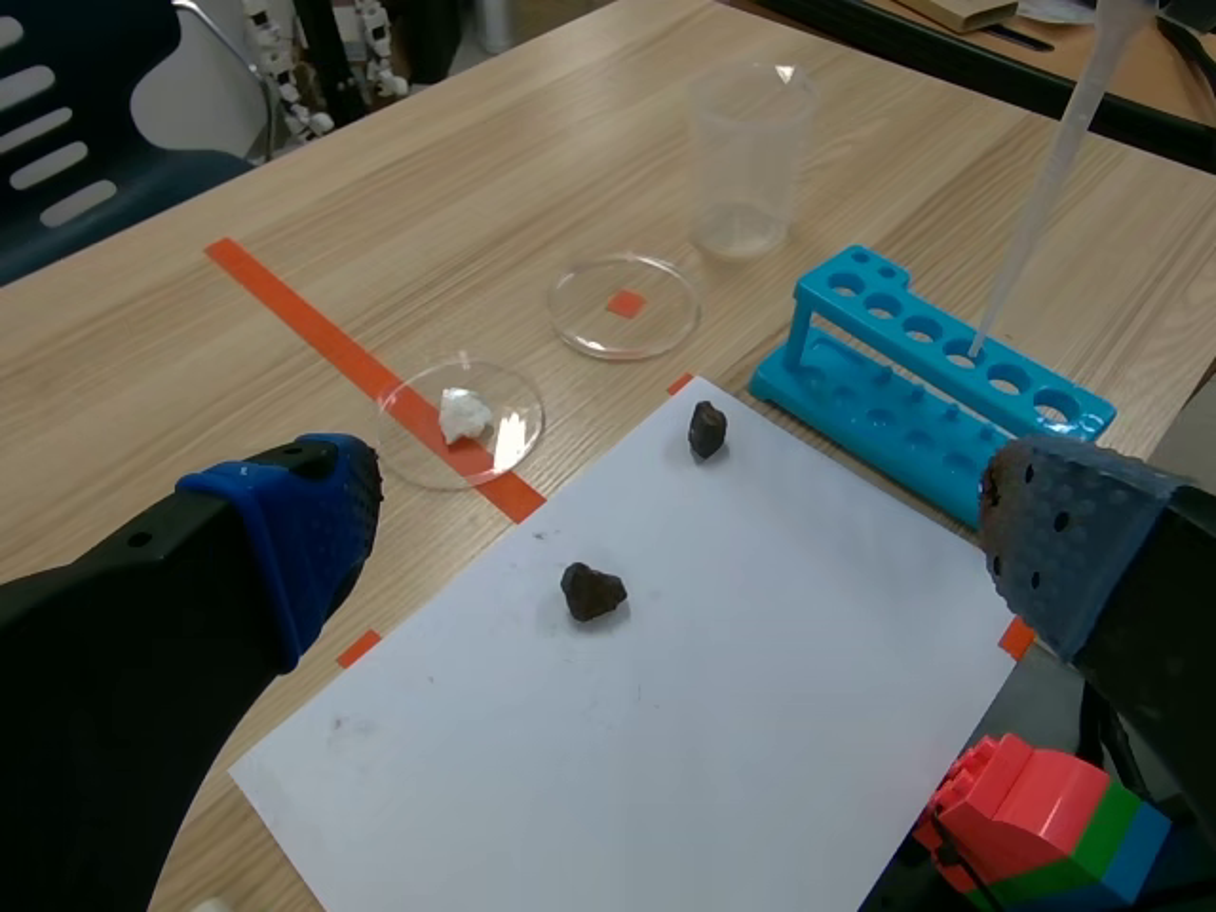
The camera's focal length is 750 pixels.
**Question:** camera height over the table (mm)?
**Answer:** 309 mm.

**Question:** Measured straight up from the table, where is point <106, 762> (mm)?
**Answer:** 240 mm.

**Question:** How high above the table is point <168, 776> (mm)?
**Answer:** 231 mm.

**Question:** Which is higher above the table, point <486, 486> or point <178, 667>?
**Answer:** Point <178, 667>.

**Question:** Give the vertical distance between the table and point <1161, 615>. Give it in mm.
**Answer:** 237 mm.

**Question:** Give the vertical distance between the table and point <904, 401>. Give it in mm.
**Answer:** 16 mm.

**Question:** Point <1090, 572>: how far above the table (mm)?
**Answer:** 233 mm.

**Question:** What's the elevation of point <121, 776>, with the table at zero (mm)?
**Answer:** 237 mm.

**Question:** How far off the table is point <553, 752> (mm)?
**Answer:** 0 mm.

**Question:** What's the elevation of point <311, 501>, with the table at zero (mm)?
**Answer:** 231 mm.

